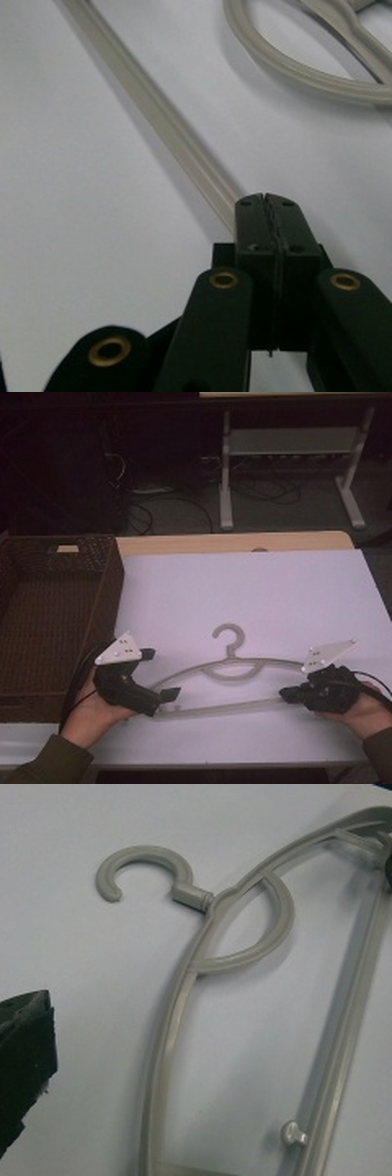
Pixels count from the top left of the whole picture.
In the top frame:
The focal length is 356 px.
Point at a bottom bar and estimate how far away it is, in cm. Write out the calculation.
Position in the image: (161, 115)
Endpoints: (146, 118), (168, 102)
Apparent span = sqrt((168 - 146)^2 + (118 - 102)^2) = 27 px
True span ≈ 1.3 cm
Distance from the camera = focal length * true span / apparent span = 356 * 1.3 / 27 = 17.1 cm
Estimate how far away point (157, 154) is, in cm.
16.0
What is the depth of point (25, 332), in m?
0.14
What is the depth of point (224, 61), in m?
0.18
